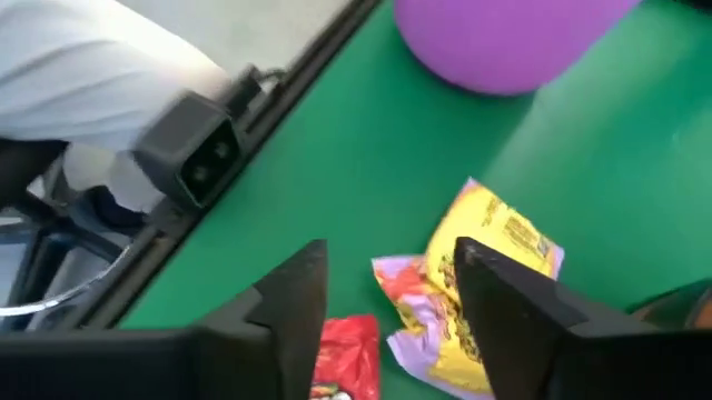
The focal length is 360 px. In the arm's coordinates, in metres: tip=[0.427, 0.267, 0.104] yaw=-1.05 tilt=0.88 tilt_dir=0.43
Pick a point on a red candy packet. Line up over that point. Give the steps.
Red candy packet: at (347, 373)
Spot straight below the gripper: (355, 318)
Offset right in the picture ≈ -0.003 m
Offset up in the picture ≈ -0.026 m
Picture right, in the arm's axes = (cos(yaw), sin(yaw)) = (cos(-1.05), sin(-1.05)) = (0.498, -0.867)
Picture up, in the arm's axes = (-sin(yaw), cos(yaw)) = (0.867, 0.498)
Move = offset right × picture right + offset up × picture up = -0.003 × (0.498, -0.867) + (-0.026) × (0.867, 0.498) = (-0.024, -0.010) m
New position = tip + move = (0.427, 0.267) + (-0.024, -0.010) = (0.403, 0.257) m
Length of the move = √((-0.024)² + (-0.010)²) = 0.026 m
Lined up already (within 0.02 m)? 0.026 ≥ 0.02, so no
